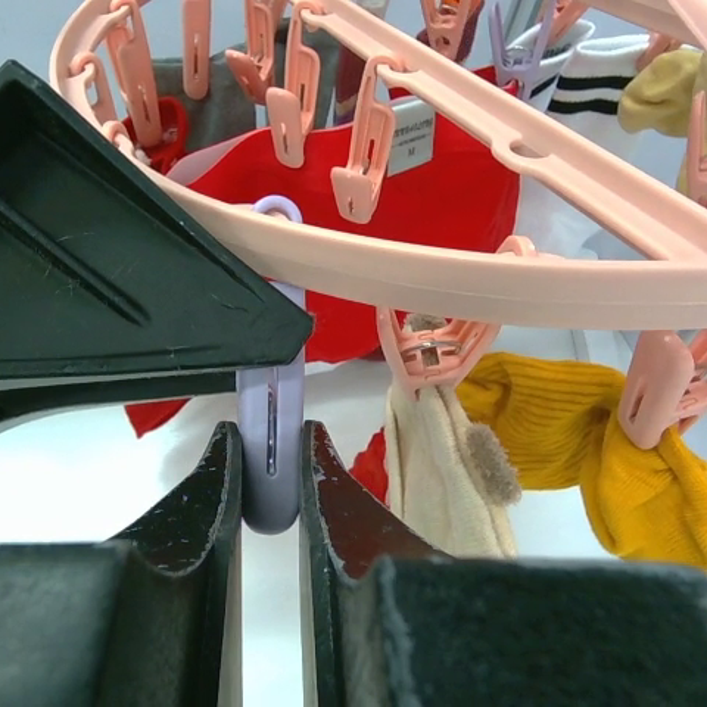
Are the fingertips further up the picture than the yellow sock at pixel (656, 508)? yes
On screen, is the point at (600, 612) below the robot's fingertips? yes
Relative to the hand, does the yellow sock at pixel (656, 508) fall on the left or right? right
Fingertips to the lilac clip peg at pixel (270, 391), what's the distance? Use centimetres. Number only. 2.1
